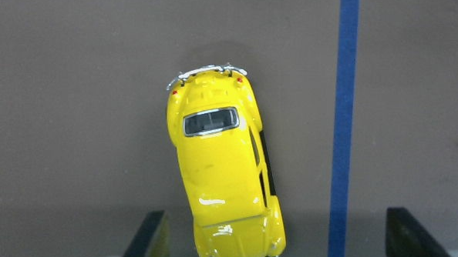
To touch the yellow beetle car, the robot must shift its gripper 2.9 cm to the left, 4.5 cm up and 1.0 cm forward.
